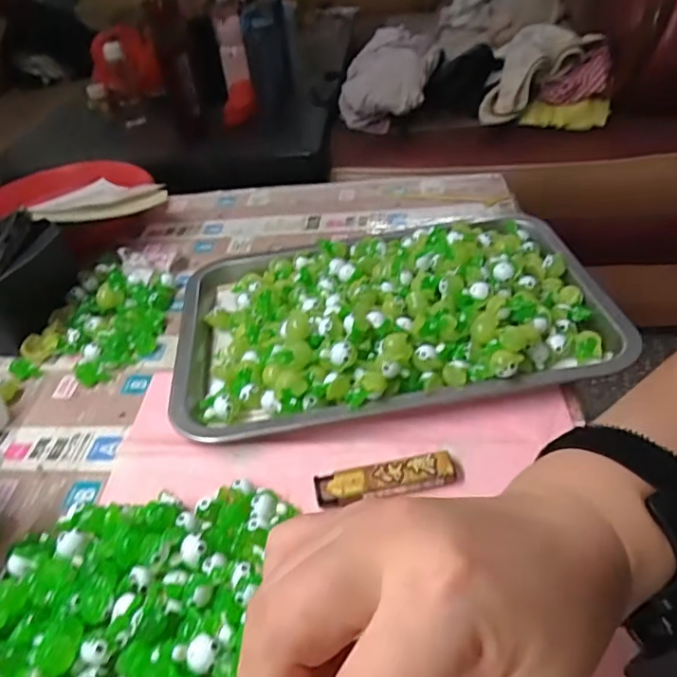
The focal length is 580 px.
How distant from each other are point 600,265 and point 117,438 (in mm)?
1063

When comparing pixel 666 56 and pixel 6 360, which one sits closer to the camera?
pixel 6 360

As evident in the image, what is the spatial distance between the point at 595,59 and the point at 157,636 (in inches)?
42.32

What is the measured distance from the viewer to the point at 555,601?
0.520 ft

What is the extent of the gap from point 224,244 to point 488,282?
0.28m

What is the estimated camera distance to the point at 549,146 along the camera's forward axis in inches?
39.79

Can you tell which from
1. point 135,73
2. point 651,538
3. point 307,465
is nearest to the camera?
point 651,538

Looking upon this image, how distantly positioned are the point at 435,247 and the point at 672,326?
1077 millimetres

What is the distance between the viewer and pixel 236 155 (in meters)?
1.14

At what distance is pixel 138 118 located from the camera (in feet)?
4.19

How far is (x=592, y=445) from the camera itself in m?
0.24

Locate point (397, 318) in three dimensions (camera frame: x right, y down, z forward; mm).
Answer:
(42, -14, 405)

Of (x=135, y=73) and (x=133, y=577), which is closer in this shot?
(x=133, y=577)

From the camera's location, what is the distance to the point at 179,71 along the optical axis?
1092 mm

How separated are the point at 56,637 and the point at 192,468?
11.9 centimetres

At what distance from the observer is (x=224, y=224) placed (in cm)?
59.7

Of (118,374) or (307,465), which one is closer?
(307,465)

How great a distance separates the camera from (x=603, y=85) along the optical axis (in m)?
0.99

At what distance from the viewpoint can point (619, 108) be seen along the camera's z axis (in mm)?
1007

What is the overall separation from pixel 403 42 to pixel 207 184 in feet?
1.55

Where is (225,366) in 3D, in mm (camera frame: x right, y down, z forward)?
(-80, 20, 406)

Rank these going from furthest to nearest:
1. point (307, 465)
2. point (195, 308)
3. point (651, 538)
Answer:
point (195, 308) > point (307, 465) > point (651, 538)

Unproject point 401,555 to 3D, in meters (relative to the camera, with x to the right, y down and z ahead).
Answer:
(0.018, 0.061, 0.161)
